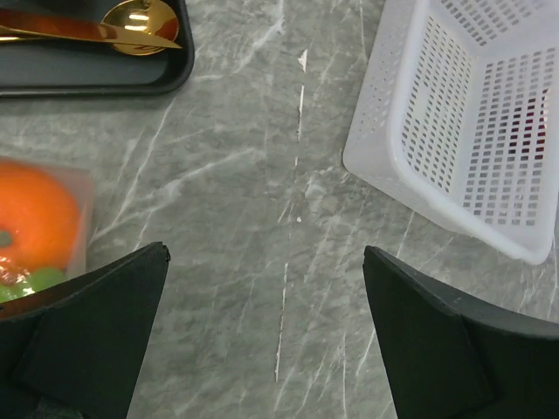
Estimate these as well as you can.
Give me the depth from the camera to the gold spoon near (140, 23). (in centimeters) approx. 24.8 centimeters
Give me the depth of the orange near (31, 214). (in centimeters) approx. 18.5 centimeters
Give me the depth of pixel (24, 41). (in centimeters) approx. 22.5 centimeters
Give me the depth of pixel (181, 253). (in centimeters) approx. 27.0 centimeters
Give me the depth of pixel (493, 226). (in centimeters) approx. 40.4 centimeters
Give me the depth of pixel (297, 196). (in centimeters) approx. 32.9 centimeters
